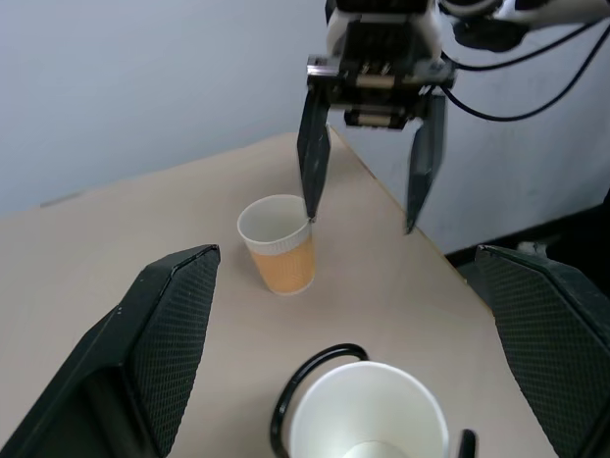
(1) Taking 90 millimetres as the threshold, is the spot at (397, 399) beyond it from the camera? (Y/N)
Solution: Y
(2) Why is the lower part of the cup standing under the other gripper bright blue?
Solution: It isn't blue; the lower part of that cup is orange.
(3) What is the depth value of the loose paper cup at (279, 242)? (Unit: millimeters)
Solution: Roughly 337 millimetres from the viewpoint.
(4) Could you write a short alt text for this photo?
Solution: A robot gripper hangs over a pale tabletop near an orange and white cup.
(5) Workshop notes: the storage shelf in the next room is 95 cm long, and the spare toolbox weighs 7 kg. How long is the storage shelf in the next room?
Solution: The storage shelf in the next room is 95 cm long.
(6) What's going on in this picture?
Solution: A wrist or gripper camera looks across a pale table with an orange and white cup on it, a white round container in the foreground, and another robot gripper reaching in from above.
